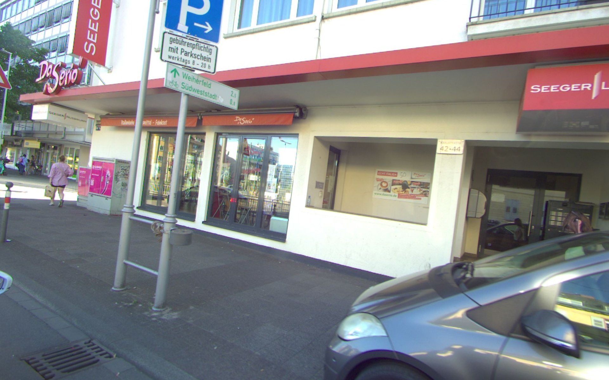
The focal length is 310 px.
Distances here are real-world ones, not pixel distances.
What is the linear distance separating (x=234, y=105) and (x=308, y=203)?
330 centimetres

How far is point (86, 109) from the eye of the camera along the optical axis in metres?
10.8

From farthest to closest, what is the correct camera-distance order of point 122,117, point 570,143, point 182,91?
point 122,117 → point 570,143 → point 182,91

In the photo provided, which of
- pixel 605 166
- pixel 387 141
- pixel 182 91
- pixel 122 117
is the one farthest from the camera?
pixel 122 117

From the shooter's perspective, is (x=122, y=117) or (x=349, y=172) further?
(x=122, y=117)

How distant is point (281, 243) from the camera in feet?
23.3

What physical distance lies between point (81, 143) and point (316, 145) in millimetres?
25553

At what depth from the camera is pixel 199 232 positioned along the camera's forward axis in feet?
27.7

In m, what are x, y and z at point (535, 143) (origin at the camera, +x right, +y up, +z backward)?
(3.64, 0.84, -4.95)

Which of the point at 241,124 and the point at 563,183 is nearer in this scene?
the point at 241,124

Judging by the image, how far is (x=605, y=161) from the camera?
23.4 ft

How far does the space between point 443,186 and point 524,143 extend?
4.51 feet

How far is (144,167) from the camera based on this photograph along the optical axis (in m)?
9.91

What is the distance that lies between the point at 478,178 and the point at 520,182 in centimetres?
644

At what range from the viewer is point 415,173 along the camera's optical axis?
766 cm

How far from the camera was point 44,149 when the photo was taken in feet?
99.7

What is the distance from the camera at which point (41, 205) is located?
34.4ft

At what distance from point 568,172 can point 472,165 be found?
8.37 feet

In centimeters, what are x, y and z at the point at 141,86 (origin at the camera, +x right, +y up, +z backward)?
(-207, 136, -393)

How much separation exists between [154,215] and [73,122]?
16.8ft

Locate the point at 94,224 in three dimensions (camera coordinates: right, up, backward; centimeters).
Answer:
(-551, -65, -816)

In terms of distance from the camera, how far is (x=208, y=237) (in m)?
8.27
